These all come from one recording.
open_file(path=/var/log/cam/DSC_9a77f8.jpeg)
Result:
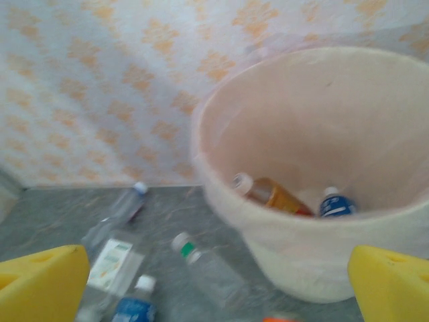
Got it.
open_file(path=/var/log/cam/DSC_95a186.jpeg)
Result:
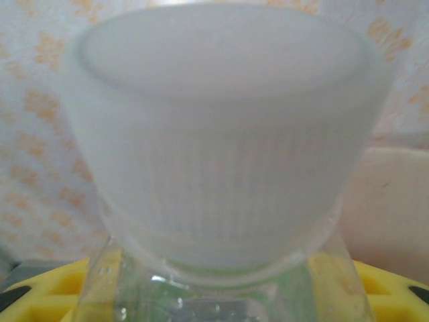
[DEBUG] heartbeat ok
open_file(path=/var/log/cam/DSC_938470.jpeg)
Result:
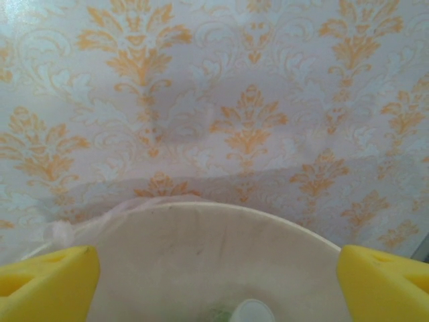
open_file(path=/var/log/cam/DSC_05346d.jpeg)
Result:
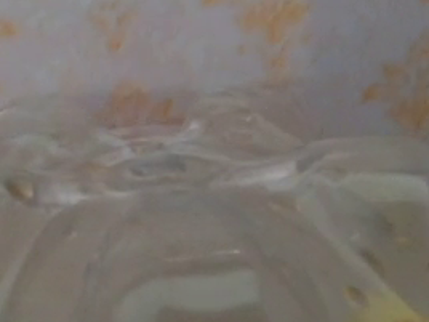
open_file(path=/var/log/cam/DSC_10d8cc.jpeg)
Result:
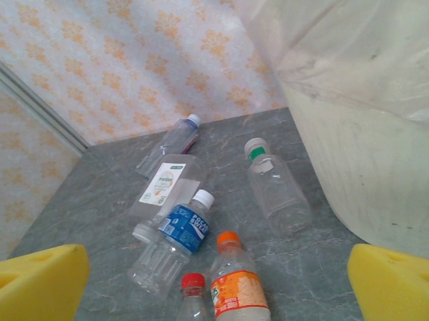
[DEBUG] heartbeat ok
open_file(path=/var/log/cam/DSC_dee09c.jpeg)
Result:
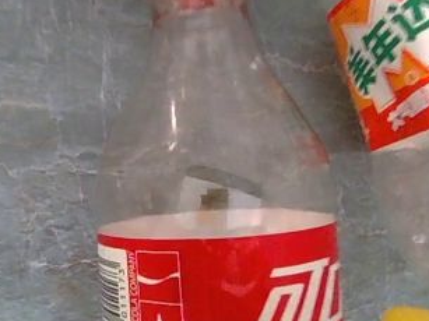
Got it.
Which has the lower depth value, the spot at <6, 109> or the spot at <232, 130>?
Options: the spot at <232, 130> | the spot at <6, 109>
the spot at <232, 130>
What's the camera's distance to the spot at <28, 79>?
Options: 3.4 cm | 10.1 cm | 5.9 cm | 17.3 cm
17.3 cm
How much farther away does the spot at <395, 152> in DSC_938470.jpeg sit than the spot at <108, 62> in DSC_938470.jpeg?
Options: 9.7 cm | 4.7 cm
9.7 cm
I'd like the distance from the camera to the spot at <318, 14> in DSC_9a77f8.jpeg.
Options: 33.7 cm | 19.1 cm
33.7 cm
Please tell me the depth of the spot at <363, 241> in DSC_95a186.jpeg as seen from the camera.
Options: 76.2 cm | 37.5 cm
37.5 cm
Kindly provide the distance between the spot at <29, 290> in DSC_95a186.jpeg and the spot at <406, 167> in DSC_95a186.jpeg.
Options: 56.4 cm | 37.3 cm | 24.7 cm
37.3 cm
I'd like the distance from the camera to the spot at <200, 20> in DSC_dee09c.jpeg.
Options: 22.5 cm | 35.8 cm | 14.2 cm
14.2 cm
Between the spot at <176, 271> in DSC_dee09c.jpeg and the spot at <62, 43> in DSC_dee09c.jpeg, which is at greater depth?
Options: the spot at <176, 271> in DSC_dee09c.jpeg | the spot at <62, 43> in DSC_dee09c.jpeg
the spot at <62, 43> in DSC_dee09c.jpeg
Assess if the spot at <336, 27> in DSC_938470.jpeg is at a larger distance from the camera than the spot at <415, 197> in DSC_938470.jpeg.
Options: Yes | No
No
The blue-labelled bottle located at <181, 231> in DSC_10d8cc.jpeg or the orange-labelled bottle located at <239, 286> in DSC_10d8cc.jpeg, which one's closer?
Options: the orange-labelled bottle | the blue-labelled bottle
the orange-labelled bottle
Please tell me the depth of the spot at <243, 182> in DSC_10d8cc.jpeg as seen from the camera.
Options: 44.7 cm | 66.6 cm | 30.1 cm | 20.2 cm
44.7 cm
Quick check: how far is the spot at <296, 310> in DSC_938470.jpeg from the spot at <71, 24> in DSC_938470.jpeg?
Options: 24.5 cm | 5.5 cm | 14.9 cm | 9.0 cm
24.5 cm
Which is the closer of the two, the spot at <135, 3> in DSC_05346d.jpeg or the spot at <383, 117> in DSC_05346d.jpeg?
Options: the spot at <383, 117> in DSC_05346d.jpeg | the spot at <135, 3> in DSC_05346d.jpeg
the spot at <135, 3> in DSC_05346d.jpeg
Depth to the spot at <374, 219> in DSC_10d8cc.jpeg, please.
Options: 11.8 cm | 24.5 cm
24.5 cm
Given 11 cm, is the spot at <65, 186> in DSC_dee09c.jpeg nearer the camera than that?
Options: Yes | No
No
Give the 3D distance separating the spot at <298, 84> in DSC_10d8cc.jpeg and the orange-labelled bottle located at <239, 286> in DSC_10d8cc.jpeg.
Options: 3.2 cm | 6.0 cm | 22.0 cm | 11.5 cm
22.0 cm
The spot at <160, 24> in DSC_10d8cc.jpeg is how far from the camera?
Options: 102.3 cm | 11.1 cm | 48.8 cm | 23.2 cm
48.8 cm
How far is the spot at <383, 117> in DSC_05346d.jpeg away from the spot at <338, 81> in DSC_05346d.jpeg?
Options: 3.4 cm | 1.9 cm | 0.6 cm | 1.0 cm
3.4 cm
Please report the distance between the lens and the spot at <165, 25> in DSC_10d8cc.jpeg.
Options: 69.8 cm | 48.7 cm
48.7 cm
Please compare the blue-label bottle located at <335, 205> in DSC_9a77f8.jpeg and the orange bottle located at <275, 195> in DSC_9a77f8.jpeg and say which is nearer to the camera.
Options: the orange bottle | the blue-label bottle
the orange bottle
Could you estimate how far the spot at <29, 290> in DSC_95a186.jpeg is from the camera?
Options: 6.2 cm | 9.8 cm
6.2 cm
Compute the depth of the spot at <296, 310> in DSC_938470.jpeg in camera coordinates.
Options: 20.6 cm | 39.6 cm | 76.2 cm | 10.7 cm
20.6 cm
